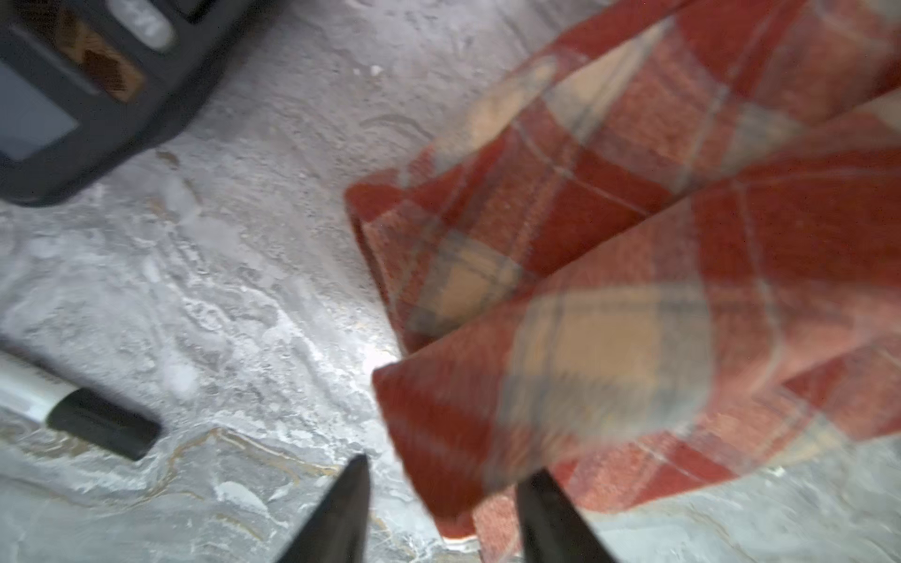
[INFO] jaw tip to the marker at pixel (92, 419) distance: 15.6 cm
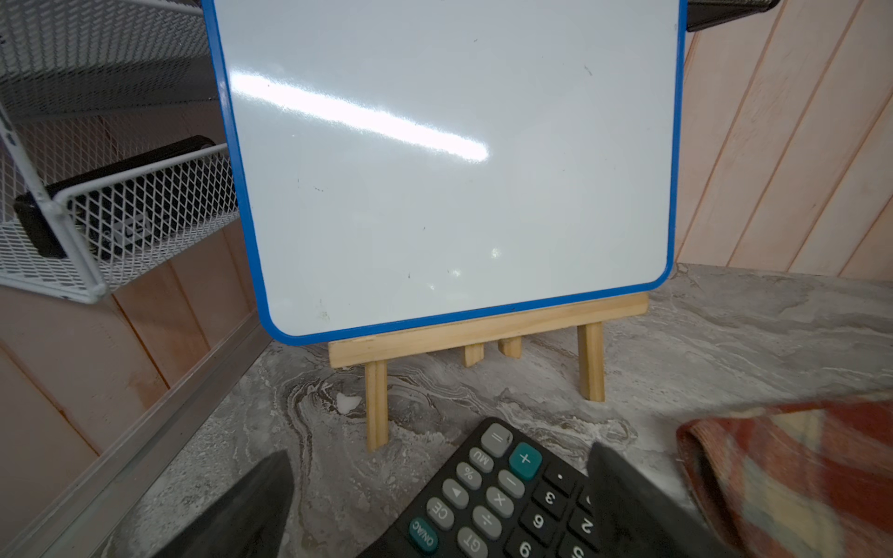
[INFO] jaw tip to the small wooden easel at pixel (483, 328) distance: 11.2 cm
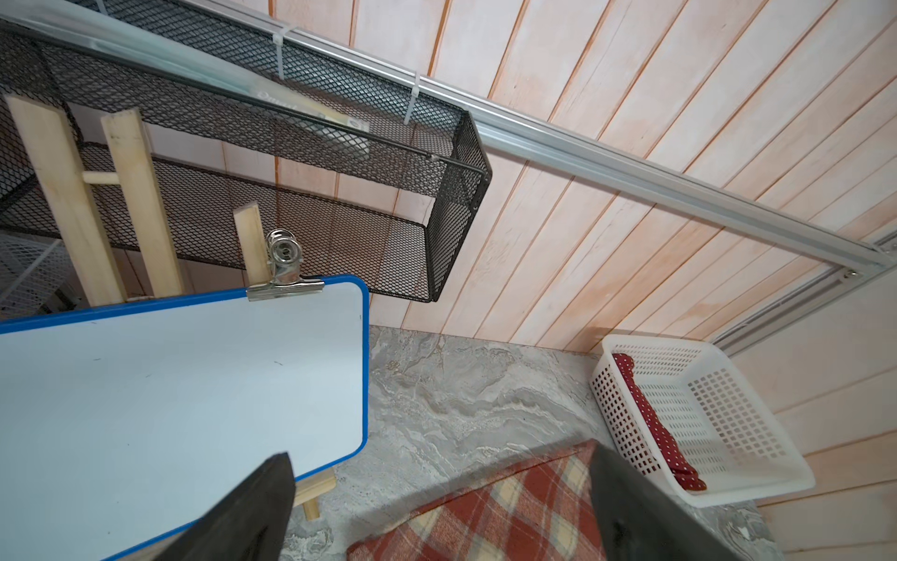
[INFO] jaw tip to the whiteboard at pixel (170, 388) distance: 22.8 cm
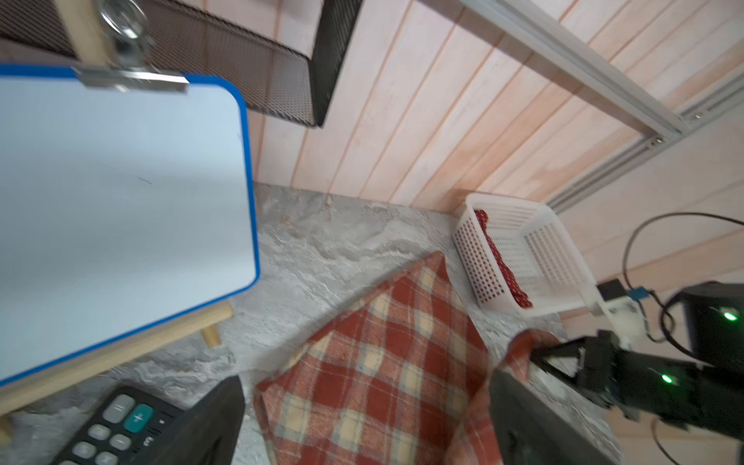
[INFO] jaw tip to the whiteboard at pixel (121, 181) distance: 20.8 cm
